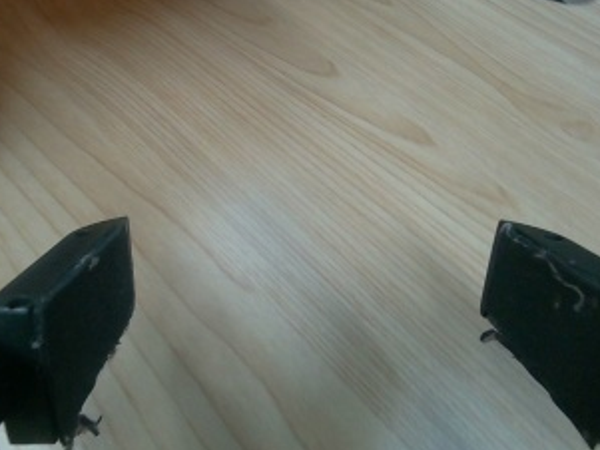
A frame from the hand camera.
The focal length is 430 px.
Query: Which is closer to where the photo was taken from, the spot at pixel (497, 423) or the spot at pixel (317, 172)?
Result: the spot at pixel (497, 423)
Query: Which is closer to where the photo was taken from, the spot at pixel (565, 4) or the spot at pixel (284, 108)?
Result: the spot at pixel (284, 108)
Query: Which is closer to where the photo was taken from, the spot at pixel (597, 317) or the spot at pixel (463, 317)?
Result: the spot at pixel (597, 317)
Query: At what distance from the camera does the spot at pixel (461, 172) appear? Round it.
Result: about 7 inches
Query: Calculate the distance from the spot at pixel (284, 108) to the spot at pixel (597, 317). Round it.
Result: about 5 inches
